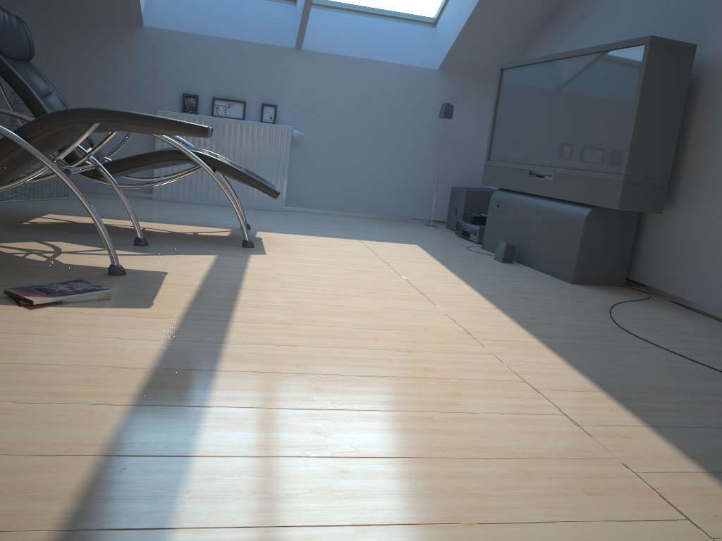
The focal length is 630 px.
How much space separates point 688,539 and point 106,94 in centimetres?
559

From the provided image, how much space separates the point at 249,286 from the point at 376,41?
12.9 feet

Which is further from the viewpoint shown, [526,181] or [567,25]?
[567,25]

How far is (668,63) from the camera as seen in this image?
136 inches

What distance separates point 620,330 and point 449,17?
4.00m

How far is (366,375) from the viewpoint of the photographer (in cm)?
189

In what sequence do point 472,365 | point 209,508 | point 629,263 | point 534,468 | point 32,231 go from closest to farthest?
point 209,508, point 534,468, point 472,365, point 32,231, point 629,263

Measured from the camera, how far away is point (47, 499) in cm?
111

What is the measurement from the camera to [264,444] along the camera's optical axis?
1.40 metres

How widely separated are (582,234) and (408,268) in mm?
1080

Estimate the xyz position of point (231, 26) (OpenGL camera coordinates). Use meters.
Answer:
(-1.17, 2.22, -5.68)

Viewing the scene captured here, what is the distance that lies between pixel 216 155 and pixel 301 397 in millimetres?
2974

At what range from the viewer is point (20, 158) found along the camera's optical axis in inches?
110

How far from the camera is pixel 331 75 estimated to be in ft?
19.3

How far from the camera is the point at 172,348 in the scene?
1.93 metres

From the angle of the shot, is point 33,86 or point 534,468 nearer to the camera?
point 534,468

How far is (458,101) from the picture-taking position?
20.2ft

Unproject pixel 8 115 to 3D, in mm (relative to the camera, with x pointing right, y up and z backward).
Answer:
(-1826, 806, -3242)

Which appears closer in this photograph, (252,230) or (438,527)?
(438,527)

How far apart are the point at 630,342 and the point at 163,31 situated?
473cm

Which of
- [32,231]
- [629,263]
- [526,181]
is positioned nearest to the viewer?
[32,231]

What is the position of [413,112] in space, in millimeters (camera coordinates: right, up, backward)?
(512, 1544, -6099)

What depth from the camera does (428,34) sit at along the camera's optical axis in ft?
20.3
